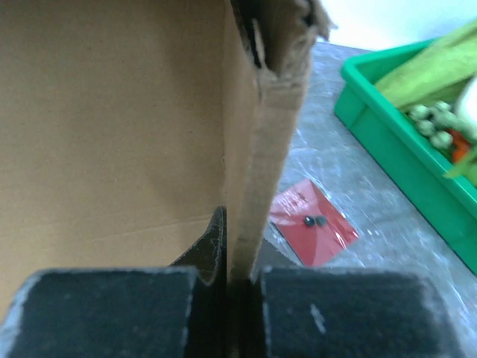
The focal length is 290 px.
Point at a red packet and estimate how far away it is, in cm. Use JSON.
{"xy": [329, 234], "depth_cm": 25.1}
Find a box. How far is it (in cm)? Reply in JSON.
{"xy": [446, 201], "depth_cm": 24.8}
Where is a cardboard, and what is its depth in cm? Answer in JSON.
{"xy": [121, 119], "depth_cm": 15.8}
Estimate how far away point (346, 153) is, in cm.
30.8
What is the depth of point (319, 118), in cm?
32.9
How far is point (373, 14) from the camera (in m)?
0.42
